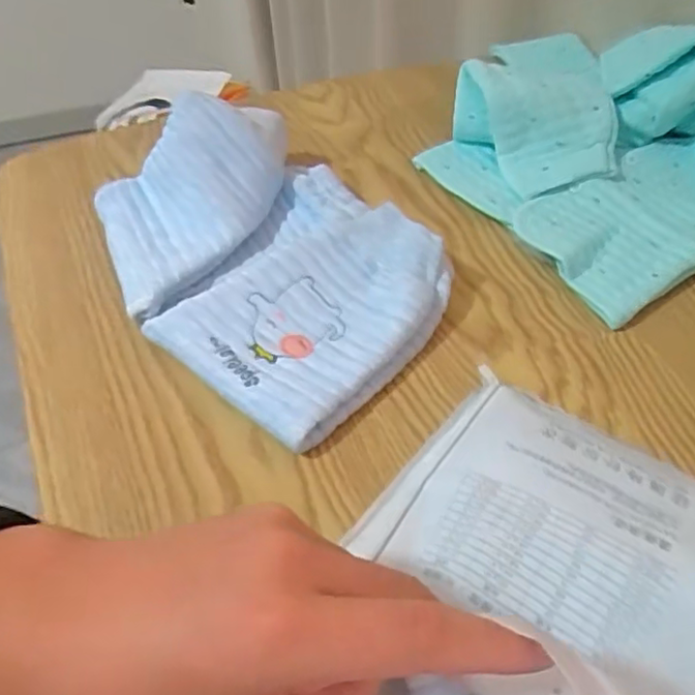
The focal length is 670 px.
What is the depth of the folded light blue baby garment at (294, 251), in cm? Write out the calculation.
Edge pixels: (103, 184), (376, 394)
Actual size ~ 23.1 cm
Size in pixels = sqrt((376 - 103)**2 + (394 - 184)**2) = 344 px
Depth = focal length * actual size / size in pixels = 670 * 23.1 / 344 = 45.0 cm
